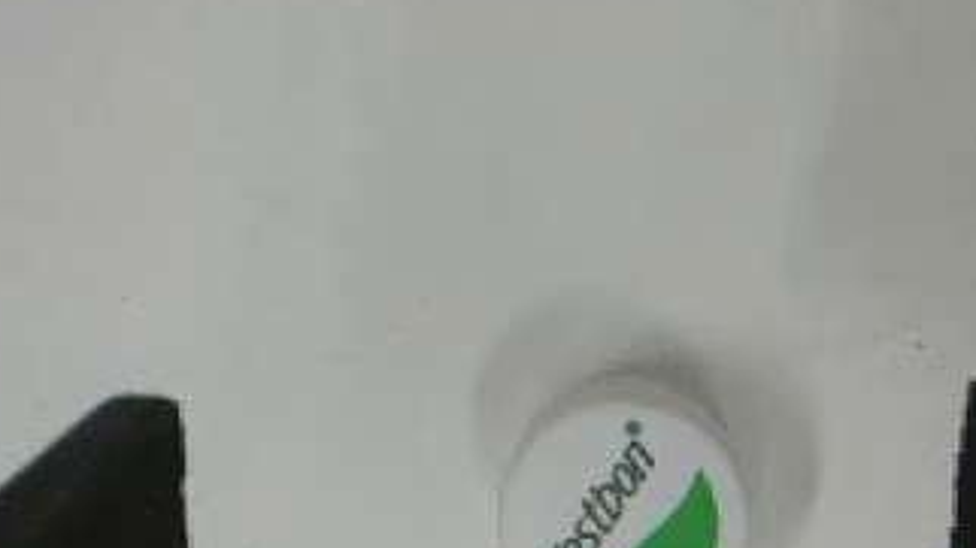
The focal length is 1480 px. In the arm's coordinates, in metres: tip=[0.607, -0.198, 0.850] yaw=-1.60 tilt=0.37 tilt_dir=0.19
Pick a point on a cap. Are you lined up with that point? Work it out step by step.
Cap: at (565, 537)
Going straight down, the gripper lands at: (605, 369)
Error right in the image ~ -0.004 m
Error up in the image ~ -0.019 m
Image right, in the arm's axes = (cos(yaw), sin(yaw)) = (cos(-1.60), sin(-1.60)) = (-0.029, -1.000)
Image up, in the arm's axes = (-sin(yaw), cos(yaw)) = (1.000, -0.029)
Move = error right * image right + error up * image up = -0.004 * (-0.029, -1.000) + (-0.019) * (1.000, -0.029) = (-0.019, 0.005) m
Goal = tip + move = (0.607, -0.198) + (-0.019, 0.005) = (0.588, -0.193) m
Length of the move = sqrt((-0.019)**2 + 0.005**2) = 0.01965 m
Lined up (within 0.02 m)? 0.01965 < 0.02, so yes
